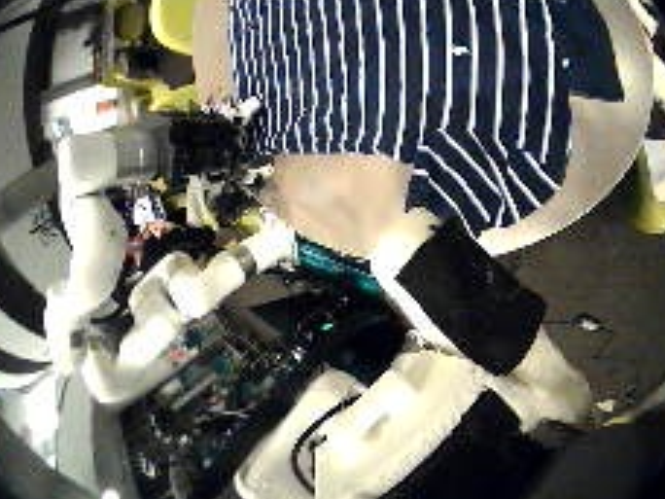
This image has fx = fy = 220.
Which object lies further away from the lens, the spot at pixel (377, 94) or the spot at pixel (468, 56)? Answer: the spot at pixel (377, 94)
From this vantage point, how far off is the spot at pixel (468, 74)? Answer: 0.170 m
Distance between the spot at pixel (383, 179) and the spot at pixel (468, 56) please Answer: 0.192 m
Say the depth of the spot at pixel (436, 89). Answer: 0.200 m
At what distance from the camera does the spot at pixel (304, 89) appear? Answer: 0.296 m
